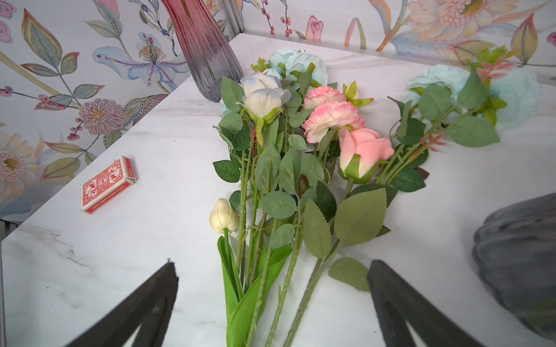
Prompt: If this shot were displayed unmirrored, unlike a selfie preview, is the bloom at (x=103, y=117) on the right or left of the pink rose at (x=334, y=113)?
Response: left

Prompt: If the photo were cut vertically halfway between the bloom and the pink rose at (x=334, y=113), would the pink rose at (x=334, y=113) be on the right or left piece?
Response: right

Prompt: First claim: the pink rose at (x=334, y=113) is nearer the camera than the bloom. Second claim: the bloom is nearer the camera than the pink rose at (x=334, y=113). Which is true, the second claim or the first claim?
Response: the first claim

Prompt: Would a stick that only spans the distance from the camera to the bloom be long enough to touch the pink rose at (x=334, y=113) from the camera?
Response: yes

